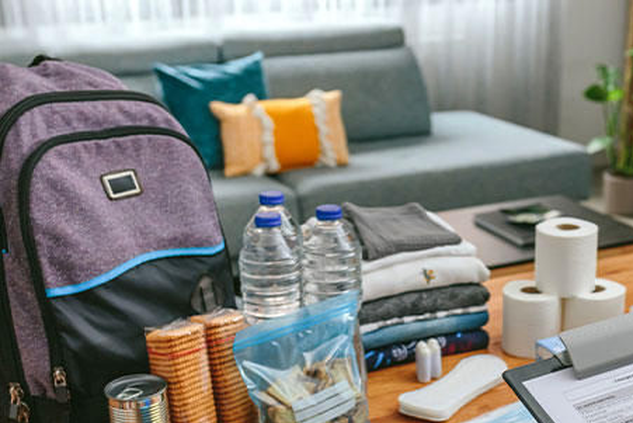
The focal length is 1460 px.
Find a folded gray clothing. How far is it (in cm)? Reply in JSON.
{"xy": [424, 302], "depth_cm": 206.4}
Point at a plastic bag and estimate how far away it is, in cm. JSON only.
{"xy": [306, 378], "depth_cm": 180.1}
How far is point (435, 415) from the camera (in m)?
1.906
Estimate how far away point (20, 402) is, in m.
1.760
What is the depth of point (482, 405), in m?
1.950
